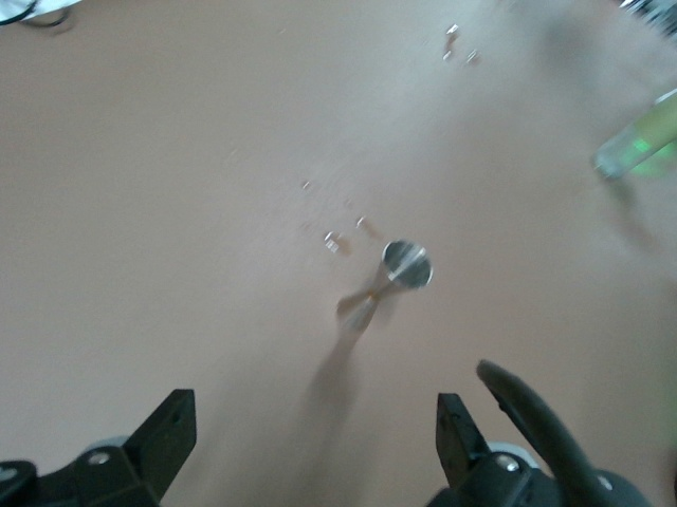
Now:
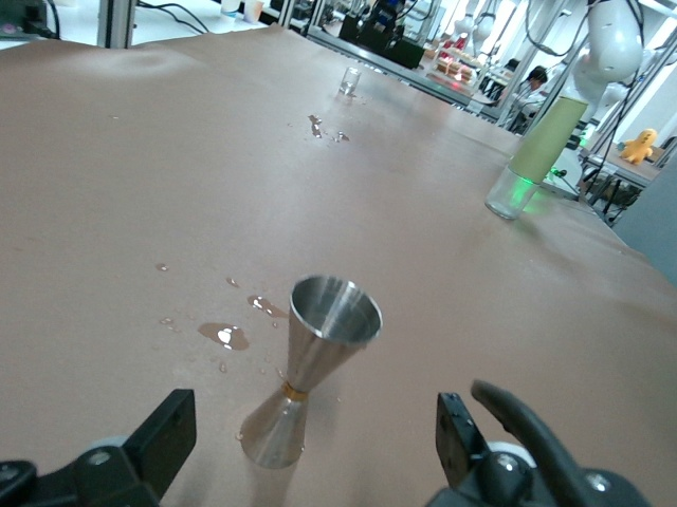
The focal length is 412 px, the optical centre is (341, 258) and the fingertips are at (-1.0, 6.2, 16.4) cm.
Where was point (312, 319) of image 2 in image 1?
[392, 264]
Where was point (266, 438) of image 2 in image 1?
[349, 314]
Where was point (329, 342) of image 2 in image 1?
[393, 283]
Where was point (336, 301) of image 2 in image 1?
[408, 259]
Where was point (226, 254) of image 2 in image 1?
[348, 179]
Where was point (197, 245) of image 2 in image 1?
[329, 169]
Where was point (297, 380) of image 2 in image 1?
[376, 291]
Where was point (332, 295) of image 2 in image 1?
[407, 255]
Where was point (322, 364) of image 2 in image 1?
[389, 290]
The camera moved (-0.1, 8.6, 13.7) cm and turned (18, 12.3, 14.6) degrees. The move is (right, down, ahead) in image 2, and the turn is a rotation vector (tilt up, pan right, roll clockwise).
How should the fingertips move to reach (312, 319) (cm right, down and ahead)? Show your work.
Match in image 1: (392, 264)
Lens distortion: small
Without the rotation = (392, 264) rotated by (-18, -12.3, -14.6) degrees = (321, 395)
Disparity in y = 395 - 319 = 76 px
Pixels from centre = 395 - 258 = 137 px
Depth = (focal length * move down - pixels from centre * move ahead) / disparity = (412 * 8.6 - 137 * 13.7) / 76 = (3543.2 - 1876.9) / 76 = 1666.3 / 76 = 21.9 cm
Right of the camera = (x - centre x) * depth / focal length = (312 - 341) * 21.9 / 412 = -1.5 cm
Down from the camera = (y - centre y) * depth / focal length = (319 - 258) * 21.9 / 412 = 3.2 cm
Offset = (right, down, depth) - fingertips = (-1.5, 3.2, 21.9) - (-1.0, 6.2, 16.4) = (-0.5, -3.0, 5.5) cm
Would the fingertips close on that exact spot? no
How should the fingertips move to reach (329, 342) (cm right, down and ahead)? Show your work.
Match in image 1: (393, 283)
Lens distortion: small
Without the rotation = (393, 283) rotated by (-18, -12.3, -14.6) degrees = (327, 415)
Disparity in y = 415 - 342 = 73 px
Pixels from centre = 415 - 258 = 157 px
Depth = (focal length * move down - pixels from centre * move ahead) / disparity = (412 * 8.6 - 157 * 13.7) / 73 = (3543.2 - 2150.9) / 73 = 1392.3 / 73 = 19.1 cm
Right of the camera = (x - centre x) * depth / focal length = (329 - 341) * 19.1 / 412 = -0.6 cm
Down from the camera = (y - centre y) * depth / focal length = (342 - 258) * 19.1 / 412 = 3.9 cm
Offset = (right, down, depth) - fingertips = (-0.6, 3.9, 19.1) - (-1.0, 6.2, 16.4) = (0.4, -2.3, 2.7) cm
Would the fingertips close on that exact spot? no
